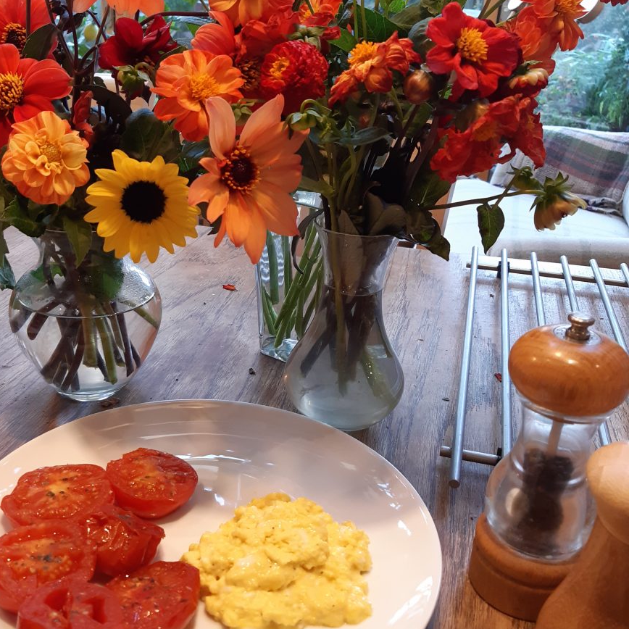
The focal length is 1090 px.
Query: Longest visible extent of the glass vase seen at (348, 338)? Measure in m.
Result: 0.141
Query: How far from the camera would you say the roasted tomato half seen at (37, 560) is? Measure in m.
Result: 0.648
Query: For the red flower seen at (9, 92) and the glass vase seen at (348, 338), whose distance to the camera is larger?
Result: glass vase
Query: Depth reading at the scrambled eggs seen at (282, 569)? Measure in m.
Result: 0.655
